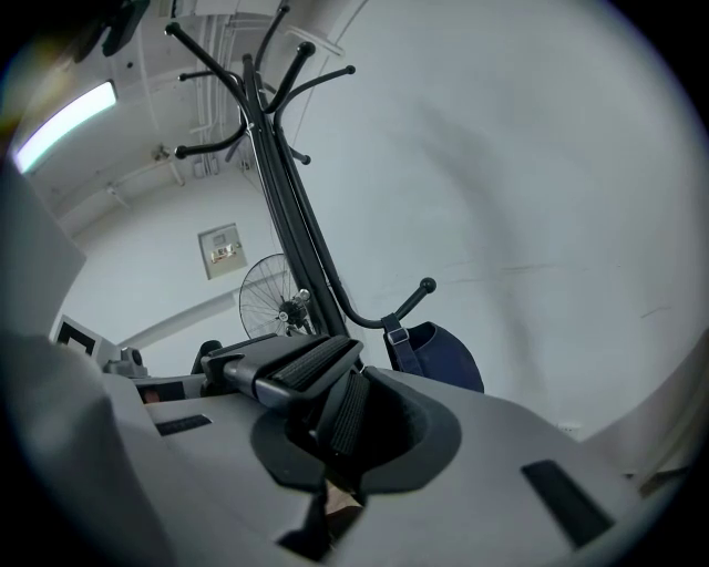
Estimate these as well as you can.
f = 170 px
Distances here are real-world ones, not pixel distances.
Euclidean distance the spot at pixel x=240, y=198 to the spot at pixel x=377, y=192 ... 2.134 metres
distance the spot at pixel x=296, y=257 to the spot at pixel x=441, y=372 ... 0.206 metres
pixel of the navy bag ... x=433, y=352
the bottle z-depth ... not in the image
